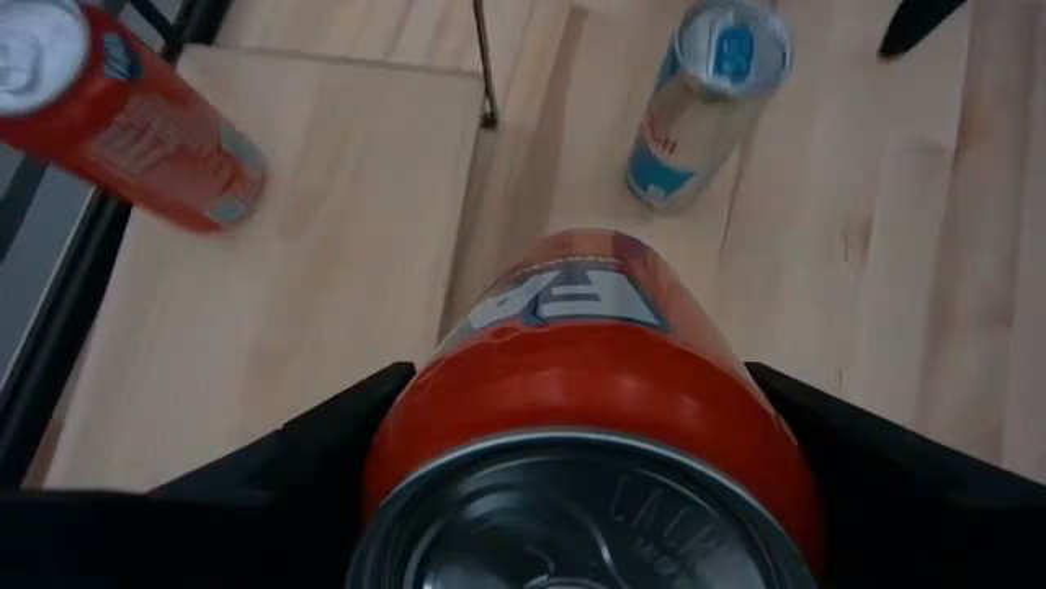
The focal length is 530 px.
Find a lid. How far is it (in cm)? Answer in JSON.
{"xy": [549, 509], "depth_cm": 6.4}
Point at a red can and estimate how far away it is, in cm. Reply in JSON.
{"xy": [103, 113], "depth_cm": 20.0}
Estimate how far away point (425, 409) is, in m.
0.07
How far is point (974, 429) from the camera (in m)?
0.31
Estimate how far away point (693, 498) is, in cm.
6.2
